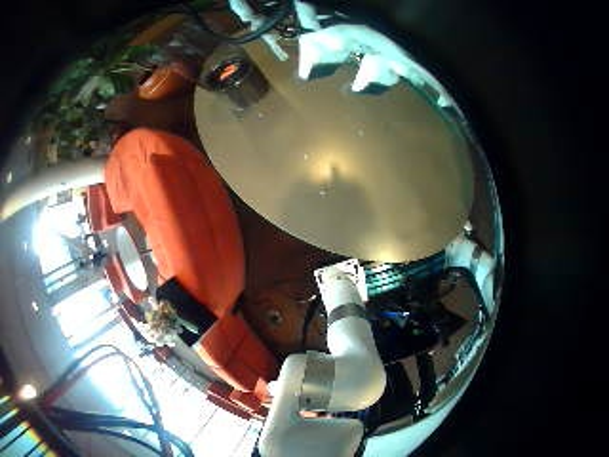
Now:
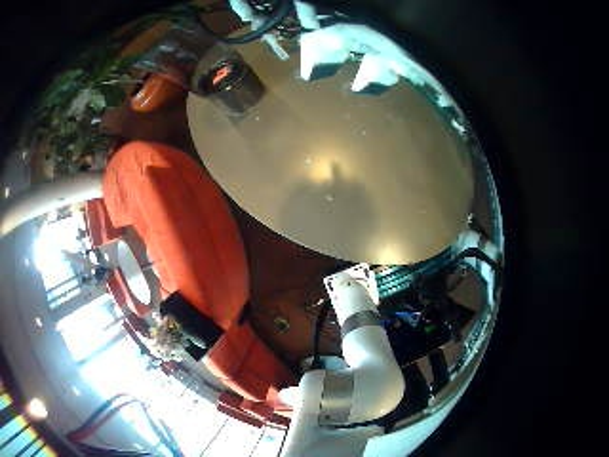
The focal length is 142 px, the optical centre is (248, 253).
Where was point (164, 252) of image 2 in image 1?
[163, 238]
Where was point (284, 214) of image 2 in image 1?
[280, 206]
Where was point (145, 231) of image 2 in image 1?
[145, 217]
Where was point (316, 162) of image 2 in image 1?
[316, 160]
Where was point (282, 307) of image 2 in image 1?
[276, 300]
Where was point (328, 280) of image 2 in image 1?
[318, 273]
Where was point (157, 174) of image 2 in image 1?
[160, 161]
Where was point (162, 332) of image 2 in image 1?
[157, 316]
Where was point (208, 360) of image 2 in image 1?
[200, 347]
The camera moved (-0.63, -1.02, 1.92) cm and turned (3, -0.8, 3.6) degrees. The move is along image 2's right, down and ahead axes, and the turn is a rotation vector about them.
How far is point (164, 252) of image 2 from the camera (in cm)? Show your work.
Same point in image 1: (163, 238)
Lens distortion: too large to triangulate
Estimated depth ≈ 70.2 cm
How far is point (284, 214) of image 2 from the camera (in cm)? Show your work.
Same point in image 1: (280, 206)
Lens distortion: small
Without the rotation = (280, 206) rotated by (-3, 0.8, -3.6) degrees = (279, 212)
Parallax in x = 279 − 284 = -5 px, too small to triangulate
Estimated depth ≈ 28.8 cm
